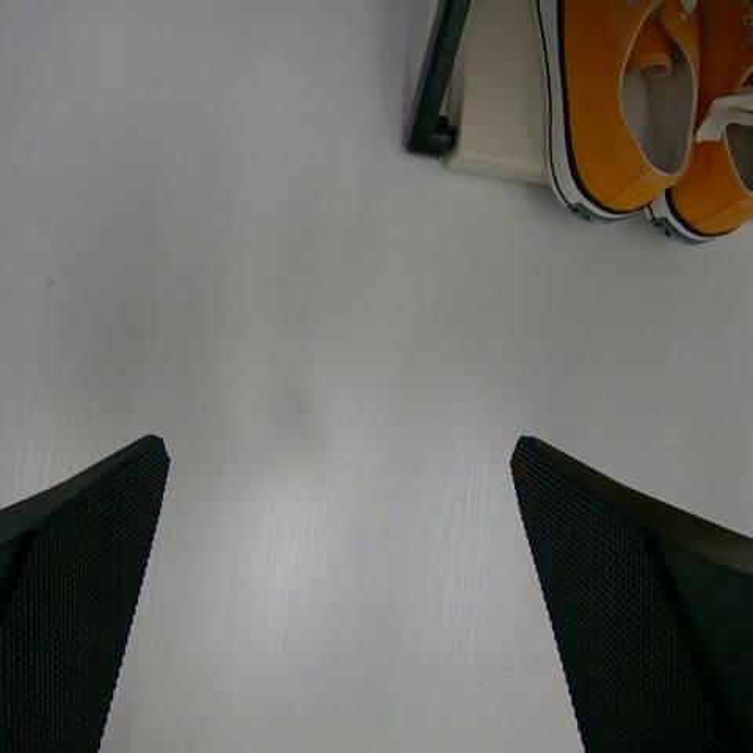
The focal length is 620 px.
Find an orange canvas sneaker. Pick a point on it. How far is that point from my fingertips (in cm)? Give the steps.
Where the fingertips would meet: pixel (338, 455), depth ≈ 14.9 cm
Orange canvas sneaker: pixel (622, 58), depth ≈ 33.1 cm
Forward = object depth - fingertip depth = 33.1 - 14.9 = 18.2 cm
Right of the fingertips ≈ 15.0 cm
Down from the fingertips ≈ -19.3 cm
Distance = sqrt(forward^2 + right^2 + down^2) = sqrt(18.2^2 + 15.0^2 + (-19.3)^2) = 30.5 cm
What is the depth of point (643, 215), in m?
0.427
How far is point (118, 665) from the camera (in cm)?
12.0
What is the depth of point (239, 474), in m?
0.372
